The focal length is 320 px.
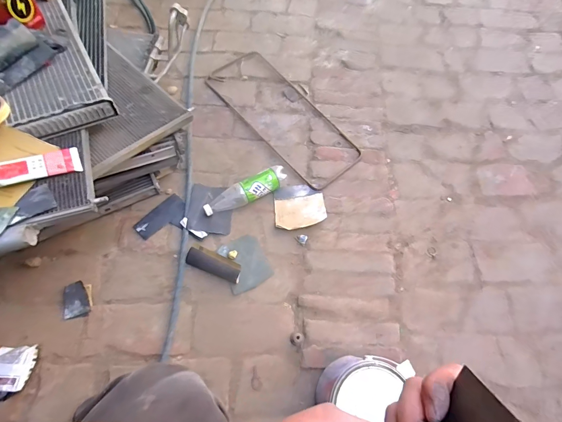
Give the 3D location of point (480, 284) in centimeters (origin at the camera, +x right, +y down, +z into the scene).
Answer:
(51.3, 19.0, 80.4)

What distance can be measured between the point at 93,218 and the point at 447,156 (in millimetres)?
1029

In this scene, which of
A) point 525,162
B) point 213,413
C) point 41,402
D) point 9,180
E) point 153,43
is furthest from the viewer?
point 525,162

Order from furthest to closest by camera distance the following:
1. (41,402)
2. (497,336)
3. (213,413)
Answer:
(497,336)
(41,402)
(213,413)

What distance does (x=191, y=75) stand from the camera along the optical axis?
1047mm

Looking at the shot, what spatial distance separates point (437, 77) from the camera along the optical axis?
111.2cm

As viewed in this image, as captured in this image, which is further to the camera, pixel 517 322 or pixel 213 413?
pixel 517 322

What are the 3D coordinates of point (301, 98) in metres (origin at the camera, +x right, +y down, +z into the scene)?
(0.068, -0.366, 1.035)

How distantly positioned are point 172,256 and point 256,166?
342 mm

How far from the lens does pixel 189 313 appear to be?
29.70 inches

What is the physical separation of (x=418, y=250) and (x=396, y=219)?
100 millimetres

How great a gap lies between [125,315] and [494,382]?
0.857 metres

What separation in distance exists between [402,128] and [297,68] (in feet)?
1.347

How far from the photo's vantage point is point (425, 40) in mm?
1201

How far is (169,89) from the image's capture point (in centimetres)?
102.3

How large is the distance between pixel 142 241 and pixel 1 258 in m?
0.324

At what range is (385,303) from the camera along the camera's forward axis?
772 mm

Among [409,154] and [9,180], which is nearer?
[9,180]

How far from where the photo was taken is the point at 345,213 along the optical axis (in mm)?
869

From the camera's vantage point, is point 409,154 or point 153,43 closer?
point 153,43

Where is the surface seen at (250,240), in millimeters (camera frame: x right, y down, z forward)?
(-80, 78, 840)

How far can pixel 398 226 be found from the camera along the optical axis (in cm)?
86.3

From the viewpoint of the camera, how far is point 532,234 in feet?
2.828
